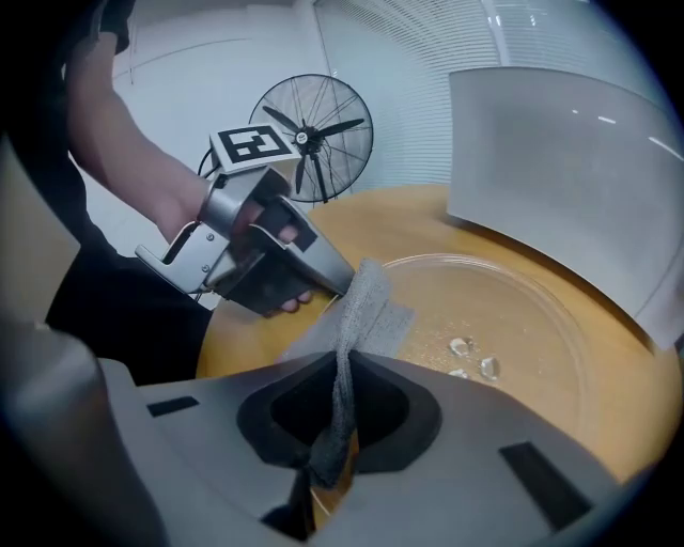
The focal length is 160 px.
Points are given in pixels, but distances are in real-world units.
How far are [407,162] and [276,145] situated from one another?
97.8 centimetres

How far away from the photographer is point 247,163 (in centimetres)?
9.5

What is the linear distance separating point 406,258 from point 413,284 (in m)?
0.051

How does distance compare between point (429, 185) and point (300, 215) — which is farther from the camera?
point (429, 185)

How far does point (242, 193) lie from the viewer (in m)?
0.092

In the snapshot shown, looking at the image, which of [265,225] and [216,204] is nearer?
[216,204]

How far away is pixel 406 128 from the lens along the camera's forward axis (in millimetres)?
679

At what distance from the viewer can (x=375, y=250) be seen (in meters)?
0.240

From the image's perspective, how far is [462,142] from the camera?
0.563ft

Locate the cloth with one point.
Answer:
(363,311)

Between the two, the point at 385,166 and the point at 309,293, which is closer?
the point at 309,293

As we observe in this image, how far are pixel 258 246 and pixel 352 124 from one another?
975mm

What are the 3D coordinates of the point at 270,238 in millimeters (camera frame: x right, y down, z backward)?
(-53, -26, -114)

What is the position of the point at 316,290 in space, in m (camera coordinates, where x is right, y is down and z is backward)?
(-0.030, 0.019, -0.189)

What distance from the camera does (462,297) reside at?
5.49 inches

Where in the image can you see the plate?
(533, 319)

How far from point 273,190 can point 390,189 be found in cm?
57.1

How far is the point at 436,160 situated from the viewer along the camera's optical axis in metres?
0.671

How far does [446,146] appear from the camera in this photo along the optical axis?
23.32 inches
